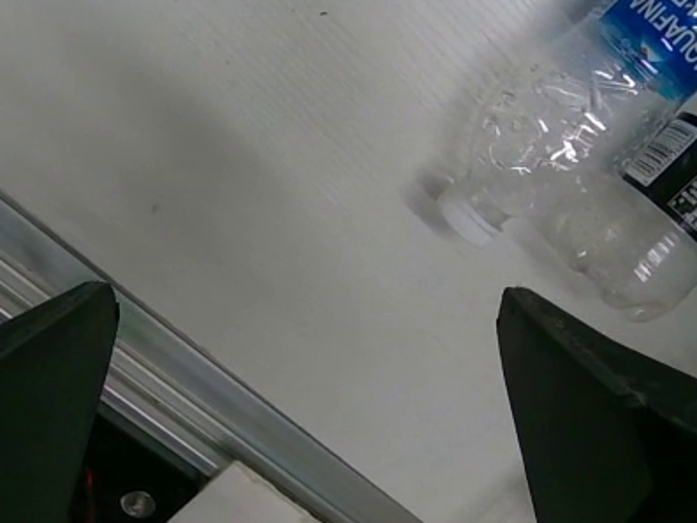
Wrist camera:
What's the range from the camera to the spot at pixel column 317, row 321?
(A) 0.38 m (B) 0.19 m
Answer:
(A)
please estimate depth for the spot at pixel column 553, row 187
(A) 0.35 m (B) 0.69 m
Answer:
(A)
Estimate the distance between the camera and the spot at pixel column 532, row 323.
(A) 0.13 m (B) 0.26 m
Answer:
(A)
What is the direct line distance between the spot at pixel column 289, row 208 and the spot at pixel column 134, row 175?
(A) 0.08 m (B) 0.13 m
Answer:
(A)
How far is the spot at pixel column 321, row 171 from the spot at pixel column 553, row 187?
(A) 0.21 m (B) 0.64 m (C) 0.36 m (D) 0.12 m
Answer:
(D)
